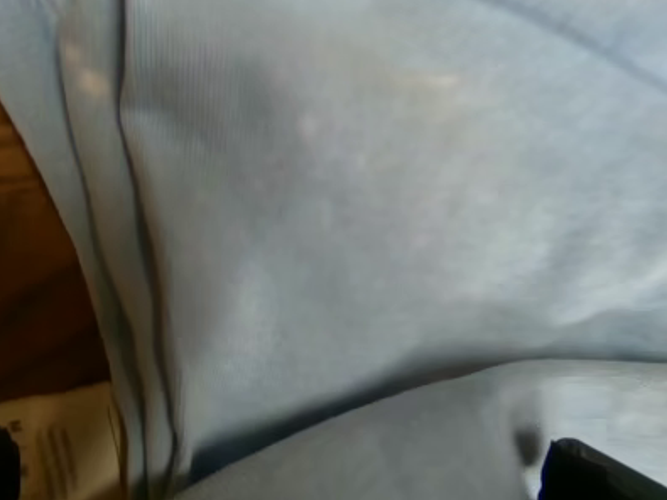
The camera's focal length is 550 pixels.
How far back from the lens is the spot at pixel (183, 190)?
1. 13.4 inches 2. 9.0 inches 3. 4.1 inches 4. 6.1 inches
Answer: 3.
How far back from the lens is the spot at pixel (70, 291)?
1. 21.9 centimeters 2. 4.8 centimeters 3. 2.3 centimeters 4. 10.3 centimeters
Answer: 4.
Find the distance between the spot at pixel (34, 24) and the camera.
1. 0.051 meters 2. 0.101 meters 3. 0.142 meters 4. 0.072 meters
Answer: 2.
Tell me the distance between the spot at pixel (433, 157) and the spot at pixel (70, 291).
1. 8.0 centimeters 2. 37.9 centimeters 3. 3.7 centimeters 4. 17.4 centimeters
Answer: 1.
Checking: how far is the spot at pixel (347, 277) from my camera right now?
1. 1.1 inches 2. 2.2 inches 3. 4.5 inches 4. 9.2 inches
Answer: 3.
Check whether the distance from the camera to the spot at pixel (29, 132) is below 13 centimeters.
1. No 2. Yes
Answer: 2.
